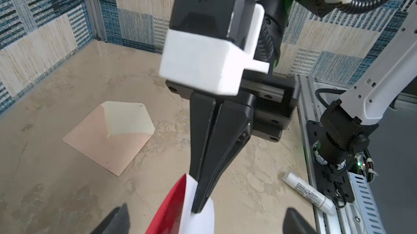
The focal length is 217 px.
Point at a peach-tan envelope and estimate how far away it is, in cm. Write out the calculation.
Pixel: (111, 139)
Endpoints: (89, 158), (136, 102)
Apparent size = √((136 - 89)² + (158 - 102)²) = 73 px
Real size ≈ 16.6 cm
Depth = focal length × real size / apparent size = 217 × 16.6 / 73 = 49.3 cm
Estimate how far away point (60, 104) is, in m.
0.547
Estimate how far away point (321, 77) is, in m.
0.745
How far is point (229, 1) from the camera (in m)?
0.086
